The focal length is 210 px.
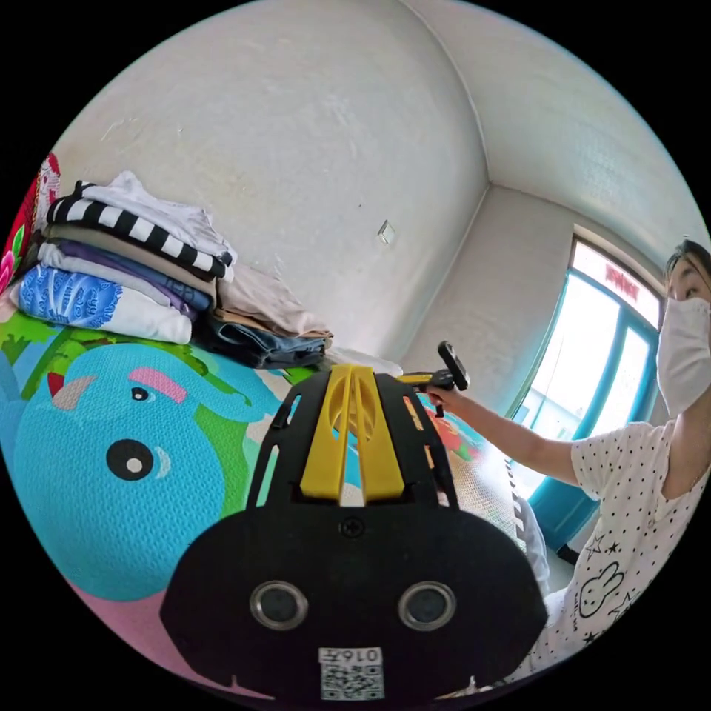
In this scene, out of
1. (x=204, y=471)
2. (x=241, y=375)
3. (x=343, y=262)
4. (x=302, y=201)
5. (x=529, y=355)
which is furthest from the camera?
(x=529, y=355)

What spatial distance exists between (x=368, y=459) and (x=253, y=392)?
345 mm

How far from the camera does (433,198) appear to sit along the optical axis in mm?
1181

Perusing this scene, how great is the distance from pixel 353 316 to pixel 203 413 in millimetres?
1115

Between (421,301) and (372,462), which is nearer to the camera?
(372,462)

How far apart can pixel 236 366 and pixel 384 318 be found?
49.58 inches

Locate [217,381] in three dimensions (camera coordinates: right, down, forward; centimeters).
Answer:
(-24.6, 3.3, 31.9)

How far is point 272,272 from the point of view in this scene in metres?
0.765

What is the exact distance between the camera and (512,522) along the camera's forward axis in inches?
11.07

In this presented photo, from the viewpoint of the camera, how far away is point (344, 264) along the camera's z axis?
101.0cm

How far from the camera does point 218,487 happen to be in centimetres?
15.3

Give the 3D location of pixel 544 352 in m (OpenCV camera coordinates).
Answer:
(1.721, -0.091, 1.455)

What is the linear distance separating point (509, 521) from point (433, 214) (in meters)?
1.768

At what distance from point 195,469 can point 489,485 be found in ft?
1.976

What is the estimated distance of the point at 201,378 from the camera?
0.966 feet

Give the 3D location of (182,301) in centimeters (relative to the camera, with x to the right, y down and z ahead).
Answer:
(-36.0, -12.6, 33.1)

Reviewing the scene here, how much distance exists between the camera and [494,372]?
1.663 metres

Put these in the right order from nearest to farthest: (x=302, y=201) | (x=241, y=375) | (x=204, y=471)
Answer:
(x=204, y=471), (x=241, y=375), (x=302, y=201)

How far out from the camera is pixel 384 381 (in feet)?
0.348

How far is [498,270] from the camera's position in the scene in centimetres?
167.1

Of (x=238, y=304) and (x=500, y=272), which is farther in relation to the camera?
(x=500, y=272)

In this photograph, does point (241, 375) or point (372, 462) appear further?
point (241, 375)

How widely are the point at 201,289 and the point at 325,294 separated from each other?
0.733 m
